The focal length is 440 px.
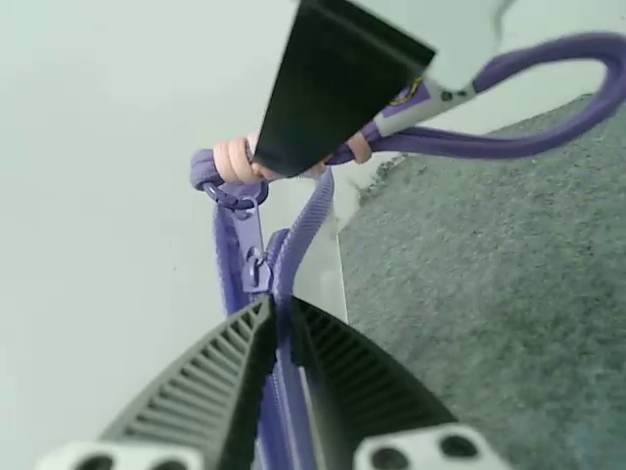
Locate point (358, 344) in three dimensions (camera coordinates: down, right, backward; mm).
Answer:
(27, 13, -107)

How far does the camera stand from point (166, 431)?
0.262ft

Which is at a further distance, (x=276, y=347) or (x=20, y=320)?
(x=20, y=320)

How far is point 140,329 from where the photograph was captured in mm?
462

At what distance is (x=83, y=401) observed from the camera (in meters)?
0.424

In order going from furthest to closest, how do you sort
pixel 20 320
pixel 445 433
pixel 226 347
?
pixel 20 320 > pixel 226 347 > pixel 445 433

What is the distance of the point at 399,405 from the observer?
8.5cm

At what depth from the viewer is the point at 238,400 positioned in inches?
3.43

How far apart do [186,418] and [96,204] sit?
1.432ft

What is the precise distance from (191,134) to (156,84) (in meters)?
0.065

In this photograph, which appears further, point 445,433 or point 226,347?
point 226,347

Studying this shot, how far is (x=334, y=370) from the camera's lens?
97mm

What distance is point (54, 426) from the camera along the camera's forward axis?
1.335ft

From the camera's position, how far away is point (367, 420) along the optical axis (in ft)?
0.267

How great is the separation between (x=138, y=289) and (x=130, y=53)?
258mm

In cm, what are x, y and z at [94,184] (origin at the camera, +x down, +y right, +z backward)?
(-4.9, -22.1, -46.9)

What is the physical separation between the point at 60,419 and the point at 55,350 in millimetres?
63
